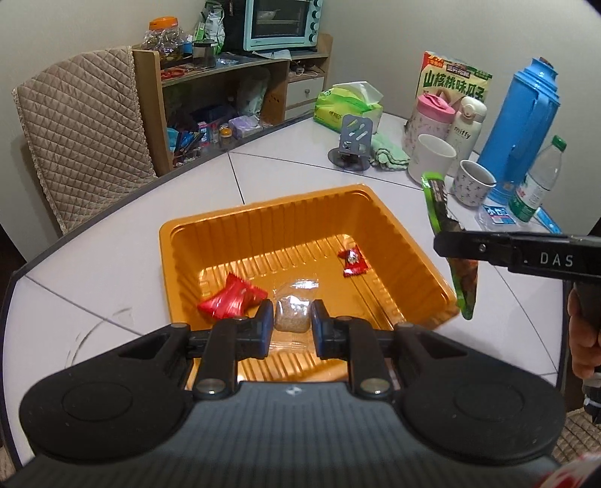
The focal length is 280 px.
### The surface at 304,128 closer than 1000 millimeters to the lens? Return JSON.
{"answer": true}

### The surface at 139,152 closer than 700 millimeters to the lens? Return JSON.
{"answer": false}

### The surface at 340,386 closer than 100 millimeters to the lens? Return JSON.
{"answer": true}

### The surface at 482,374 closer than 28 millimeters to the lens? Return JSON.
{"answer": false}

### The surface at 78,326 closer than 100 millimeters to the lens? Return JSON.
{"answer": false}

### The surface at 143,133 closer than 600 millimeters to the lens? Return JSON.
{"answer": false}

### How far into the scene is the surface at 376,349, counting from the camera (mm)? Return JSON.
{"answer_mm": 79}

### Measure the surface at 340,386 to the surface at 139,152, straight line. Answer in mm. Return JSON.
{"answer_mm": 1078}

